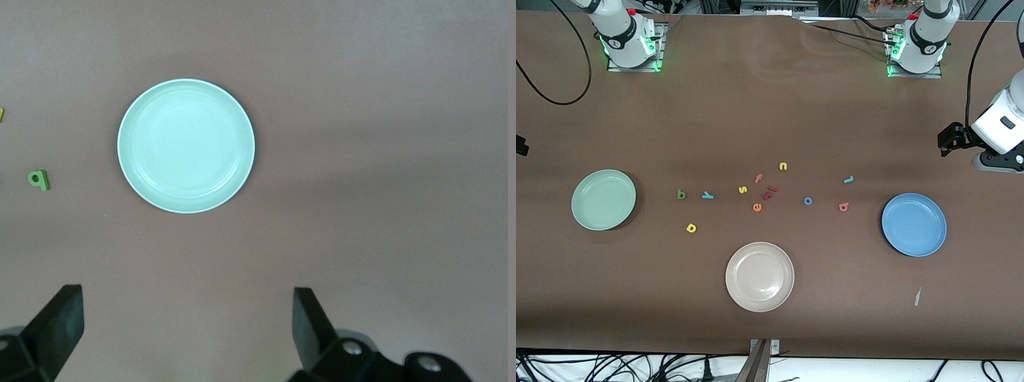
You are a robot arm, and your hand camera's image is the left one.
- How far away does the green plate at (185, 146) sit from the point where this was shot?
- about 53.8 cm
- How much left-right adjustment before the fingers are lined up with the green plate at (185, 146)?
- left by 3.0 cm
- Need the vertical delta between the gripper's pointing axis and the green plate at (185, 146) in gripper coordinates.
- up by 4.4 cm
